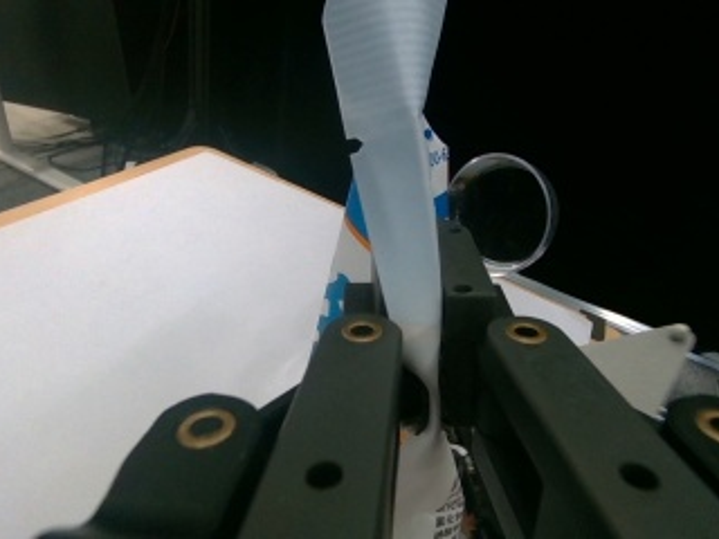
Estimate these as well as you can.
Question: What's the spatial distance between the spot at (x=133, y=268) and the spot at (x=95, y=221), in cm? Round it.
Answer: Approximately 8 centimetres.

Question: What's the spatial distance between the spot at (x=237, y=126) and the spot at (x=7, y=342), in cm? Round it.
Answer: Approximately 144 centimetres.

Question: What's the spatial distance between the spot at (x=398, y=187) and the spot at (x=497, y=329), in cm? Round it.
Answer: Approximately 3 centimetres.

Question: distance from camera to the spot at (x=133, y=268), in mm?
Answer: Approximately 430 millimetres.

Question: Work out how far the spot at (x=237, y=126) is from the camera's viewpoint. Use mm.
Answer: Approximately 1674 millimetres.

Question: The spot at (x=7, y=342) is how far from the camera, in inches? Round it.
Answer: Approximately 14 inches.

